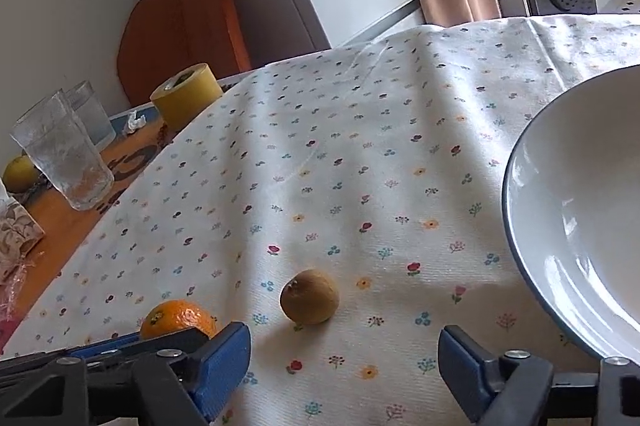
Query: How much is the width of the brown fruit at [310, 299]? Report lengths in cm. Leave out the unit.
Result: 2.8
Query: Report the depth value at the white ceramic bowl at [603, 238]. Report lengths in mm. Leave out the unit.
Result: 183
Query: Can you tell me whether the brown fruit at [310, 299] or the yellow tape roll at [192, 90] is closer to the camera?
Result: brown fruit
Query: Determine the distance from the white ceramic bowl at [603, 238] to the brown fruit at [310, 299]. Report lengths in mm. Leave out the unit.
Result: 137
